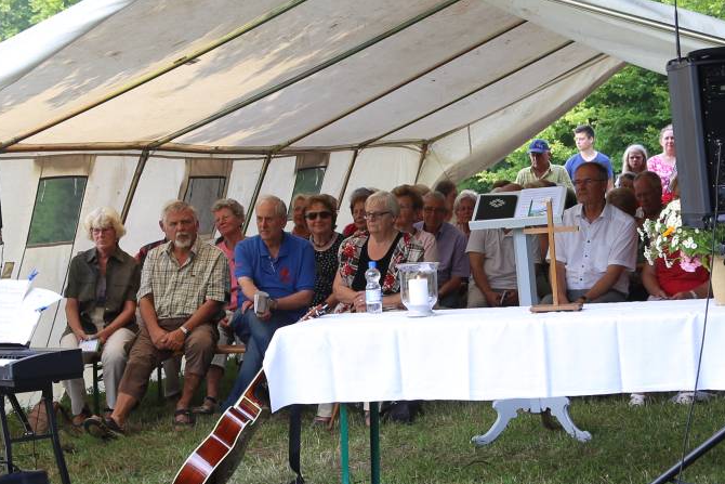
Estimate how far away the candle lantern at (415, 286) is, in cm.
626.2
